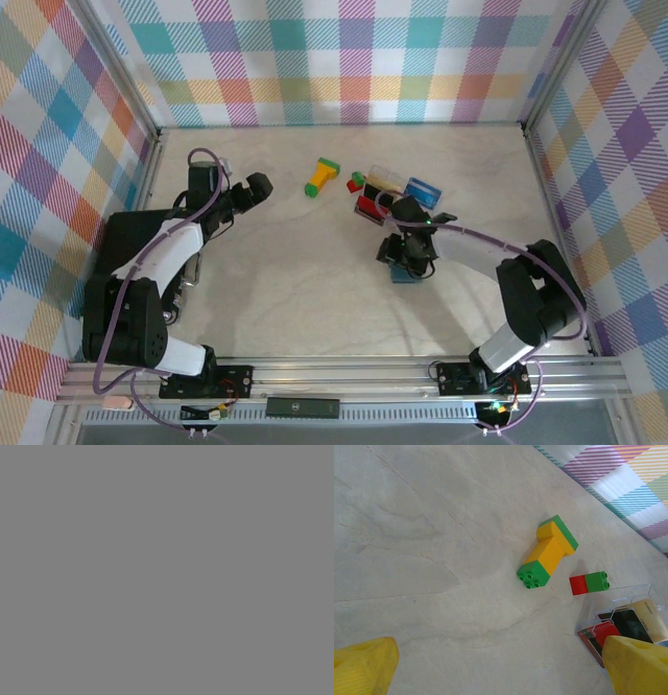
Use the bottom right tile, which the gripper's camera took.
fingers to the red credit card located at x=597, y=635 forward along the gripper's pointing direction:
17.7cm
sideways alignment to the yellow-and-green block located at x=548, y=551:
7.1cm right
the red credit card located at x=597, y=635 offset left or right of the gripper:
15.8cm right
